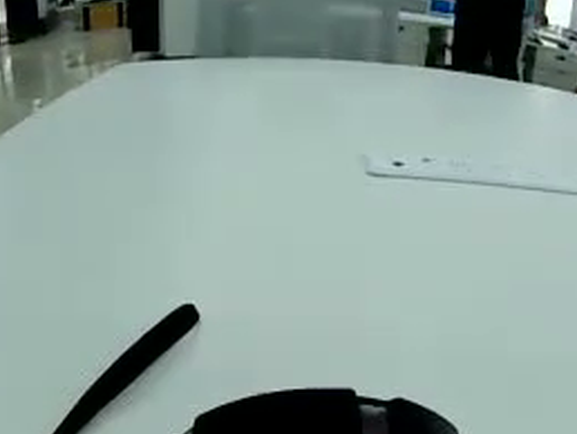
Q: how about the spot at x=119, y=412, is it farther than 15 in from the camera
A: Nope
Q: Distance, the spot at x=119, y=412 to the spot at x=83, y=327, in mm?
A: Approximately 63 mm
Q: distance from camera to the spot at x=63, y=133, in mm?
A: Approximately 506 mm
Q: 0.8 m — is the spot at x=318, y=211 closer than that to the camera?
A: Yep
